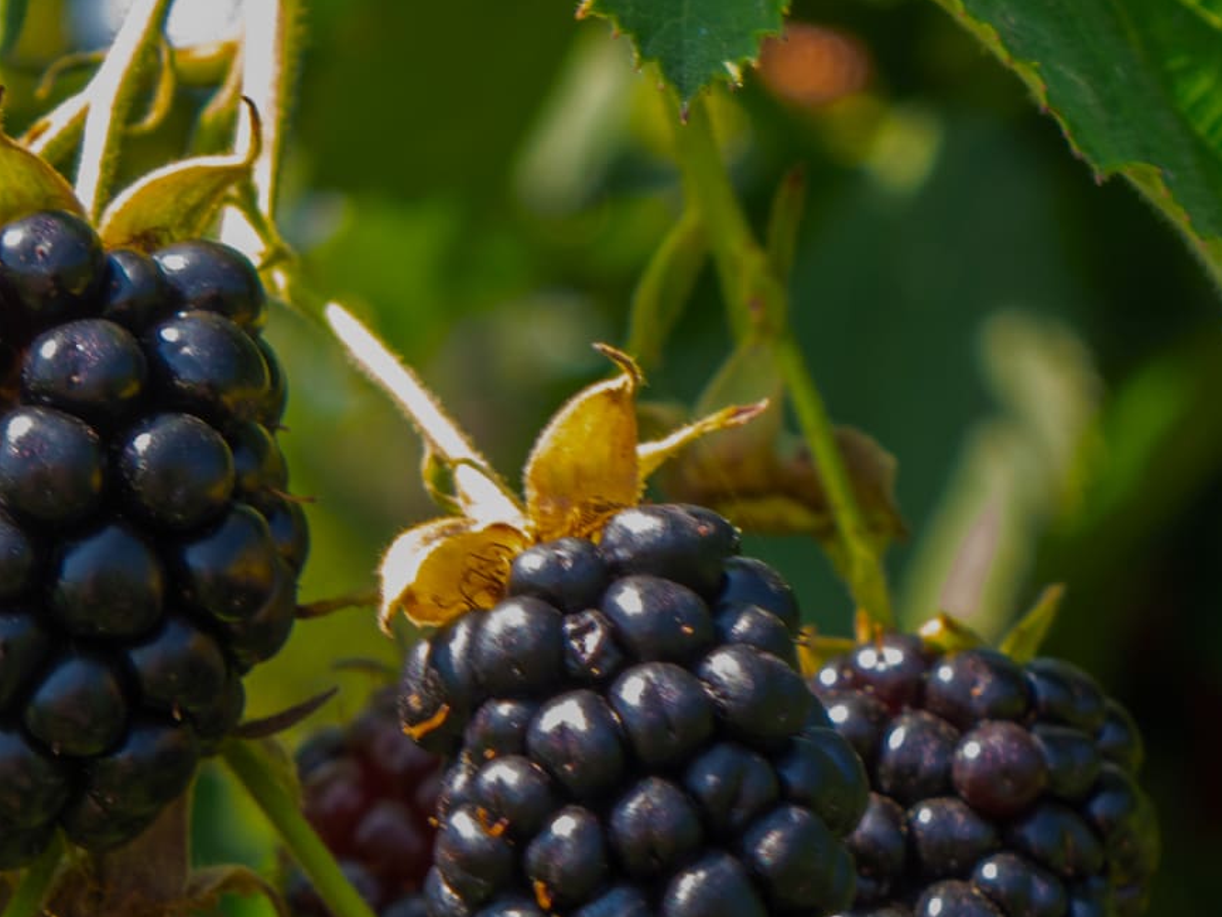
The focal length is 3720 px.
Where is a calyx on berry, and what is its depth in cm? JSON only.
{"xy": [553, 505], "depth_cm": 15.5}
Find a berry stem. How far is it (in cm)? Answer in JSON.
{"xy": [790, 359], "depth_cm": 17.8}
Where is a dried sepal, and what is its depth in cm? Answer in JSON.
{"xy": [181, 195], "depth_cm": 15.4}
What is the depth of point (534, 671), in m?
0.145
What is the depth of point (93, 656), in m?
0.143
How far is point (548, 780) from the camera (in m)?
0.143
